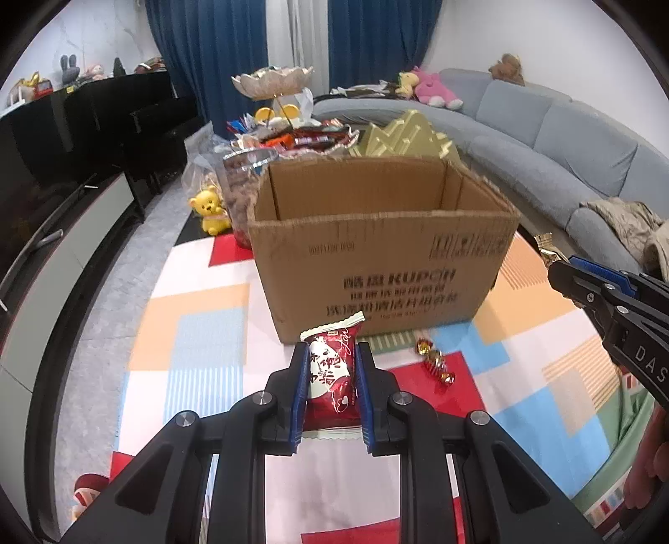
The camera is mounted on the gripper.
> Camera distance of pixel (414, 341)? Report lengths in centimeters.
About 27.3 centimeters.
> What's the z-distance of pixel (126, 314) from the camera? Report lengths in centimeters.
About 82.7 centimeters.
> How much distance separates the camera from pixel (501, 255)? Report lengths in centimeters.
About 20.4 centimeters.
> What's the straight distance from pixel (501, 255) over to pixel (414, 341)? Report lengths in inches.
About 5.2 inches.
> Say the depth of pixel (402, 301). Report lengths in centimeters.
About 23.6 centimeters.
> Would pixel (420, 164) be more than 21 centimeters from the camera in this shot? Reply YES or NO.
YES.
